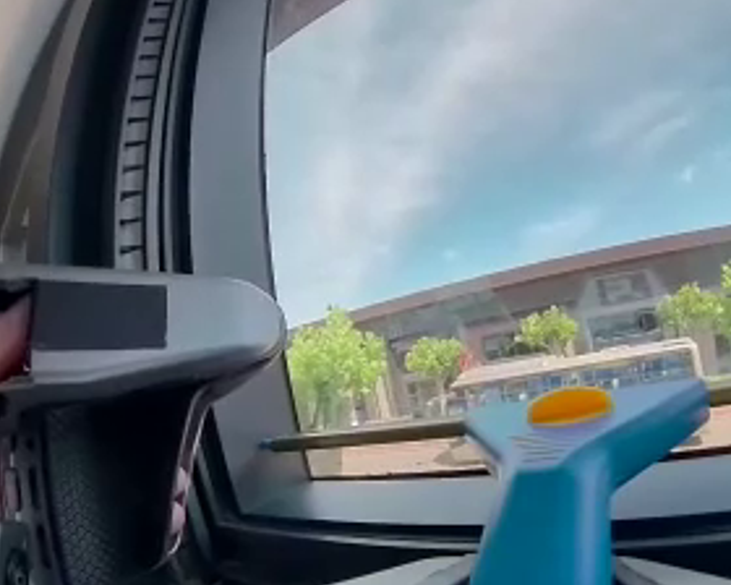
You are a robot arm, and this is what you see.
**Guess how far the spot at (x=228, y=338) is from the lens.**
12 centimetres

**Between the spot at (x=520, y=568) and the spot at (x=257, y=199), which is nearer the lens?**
The spot at (x=520, y=568)

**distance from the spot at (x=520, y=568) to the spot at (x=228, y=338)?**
10 centimetres

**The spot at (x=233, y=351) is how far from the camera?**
12 centimetres

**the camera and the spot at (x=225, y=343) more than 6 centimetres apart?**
Yes

